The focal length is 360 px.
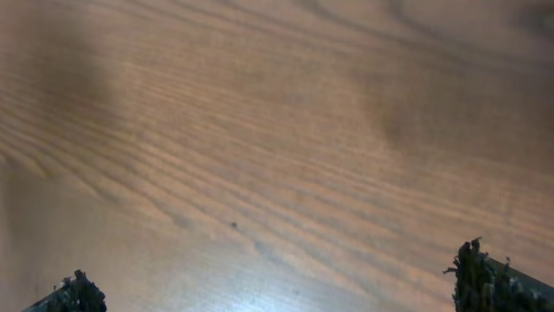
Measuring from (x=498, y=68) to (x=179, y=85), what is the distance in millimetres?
277

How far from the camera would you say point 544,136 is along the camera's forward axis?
0.896 feet

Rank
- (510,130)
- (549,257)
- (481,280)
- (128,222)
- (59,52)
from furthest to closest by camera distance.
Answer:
(59,52) > (128,222) > (510,130) > (549,257) > (481,280)

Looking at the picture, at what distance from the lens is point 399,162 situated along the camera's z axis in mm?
293

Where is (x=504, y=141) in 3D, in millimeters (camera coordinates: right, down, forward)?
(173, -11, 279)

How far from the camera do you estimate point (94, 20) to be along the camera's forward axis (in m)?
0.39

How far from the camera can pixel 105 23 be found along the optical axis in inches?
15.29

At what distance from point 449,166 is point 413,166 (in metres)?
0.03

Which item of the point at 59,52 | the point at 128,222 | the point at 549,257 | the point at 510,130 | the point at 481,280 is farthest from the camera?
the point at 59,52

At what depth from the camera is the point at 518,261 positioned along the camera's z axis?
0.858 ft

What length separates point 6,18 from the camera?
42.6cm

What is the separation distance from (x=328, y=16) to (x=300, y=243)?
0.669 feet

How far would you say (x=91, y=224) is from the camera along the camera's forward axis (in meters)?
0.35

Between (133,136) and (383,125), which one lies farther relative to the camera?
(133,136)

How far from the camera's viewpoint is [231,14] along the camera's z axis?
0.35 metres

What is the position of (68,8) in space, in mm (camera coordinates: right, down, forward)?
(-239, -169, 405)

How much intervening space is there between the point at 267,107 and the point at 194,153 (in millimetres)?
80

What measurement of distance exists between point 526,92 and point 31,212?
0.47 m

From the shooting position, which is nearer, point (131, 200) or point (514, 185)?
point (514, 185)

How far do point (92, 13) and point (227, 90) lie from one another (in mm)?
194

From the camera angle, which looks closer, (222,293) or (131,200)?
(222,293)

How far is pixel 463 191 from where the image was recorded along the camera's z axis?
27.8cm

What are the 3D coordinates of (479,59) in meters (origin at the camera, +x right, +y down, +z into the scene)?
(0.161, -0.077, 0.294)
